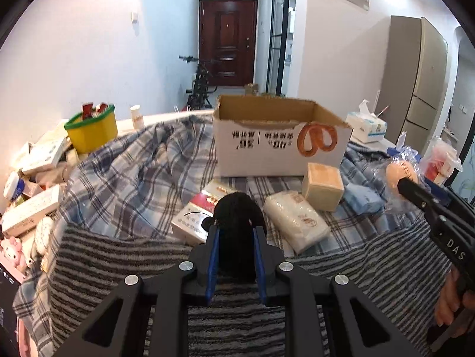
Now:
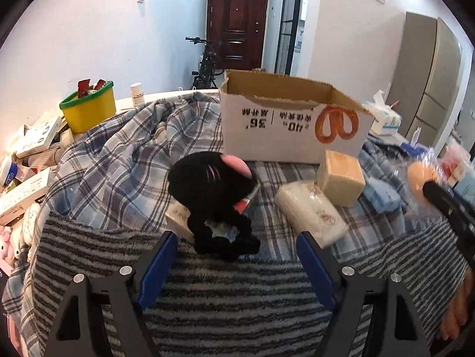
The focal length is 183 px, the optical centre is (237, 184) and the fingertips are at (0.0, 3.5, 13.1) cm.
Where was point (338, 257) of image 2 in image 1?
[322, 254]
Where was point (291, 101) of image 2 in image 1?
[274, 122]
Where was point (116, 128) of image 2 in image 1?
[121, 150]
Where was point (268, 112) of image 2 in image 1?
[255, 133]
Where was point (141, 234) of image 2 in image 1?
[151, 240]
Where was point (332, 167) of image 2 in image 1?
[313, 178]
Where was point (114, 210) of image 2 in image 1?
[125, 222]
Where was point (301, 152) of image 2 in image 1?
[287, 166]
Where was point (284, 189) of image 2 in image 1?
[270, 199]
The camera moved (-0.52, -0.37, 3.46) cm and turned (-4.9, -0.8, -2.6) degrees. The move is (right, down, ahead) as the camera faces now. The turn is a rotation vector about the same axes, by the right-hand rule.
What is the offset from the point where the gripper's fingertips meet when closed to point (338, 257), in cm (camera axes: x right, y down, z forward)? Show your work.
In image 1: (322, 254)
Lens distortion: too large to triangulate
Depth by eye ≈ 15.8 cm
Right of the camera ≈ 10.5 cm
Down from the camera ≈ 7.6 cm
Offset = (right, down, depth) - fingertips = (10.5, 7.6, 15.8) - (0.0, 3.5, 13.1) = (10.5, 4.1, 2.7) cm
Would closing now pinch that exact spot? no
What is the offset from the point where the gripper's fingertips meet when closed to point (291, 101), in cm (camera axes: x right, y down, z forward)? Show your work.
In image 1: (274, 122)
Lens distortion: too large to triangulate
Depth by eye ≈ 18.8 cm
Right of the camera ≈ 6.1 cm
Down from the camera ≈ -9.4 cm
Offset = (right, down, depth) - fingertips = (6.1, -9.4, 18.8) - (0.0, 3.5, 13.1) = (6.1, -12.9, 5.7) cm
Would closing now pinch that exact spot? no
